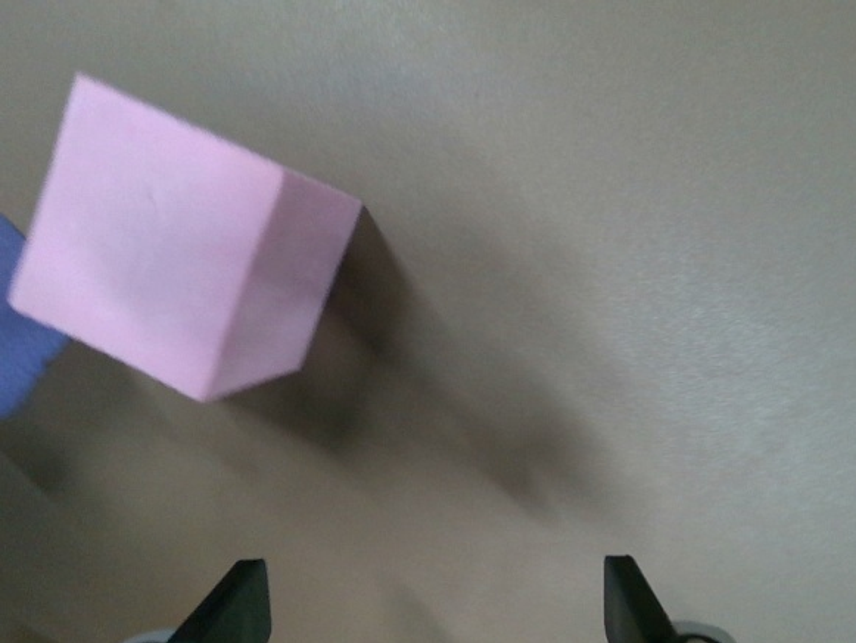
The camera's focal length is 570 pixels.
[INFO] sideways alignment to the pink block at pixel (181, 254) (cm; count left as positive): 6.2
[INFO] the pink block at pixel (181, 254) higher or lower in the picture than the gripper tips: higher
